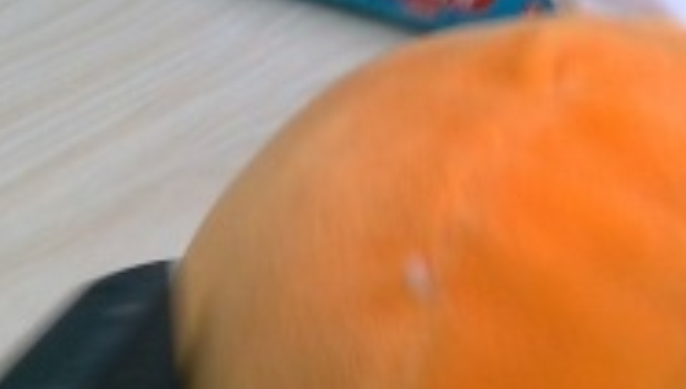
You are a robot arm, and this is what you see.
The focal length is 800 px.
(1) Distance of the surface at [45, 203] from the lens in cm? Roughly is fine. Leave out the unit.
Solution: 22
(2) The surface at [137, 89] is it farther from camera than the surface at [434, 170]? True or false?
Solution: true
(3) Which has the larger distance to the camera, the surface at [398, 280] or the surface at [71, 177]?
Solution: surface at [71, 177]
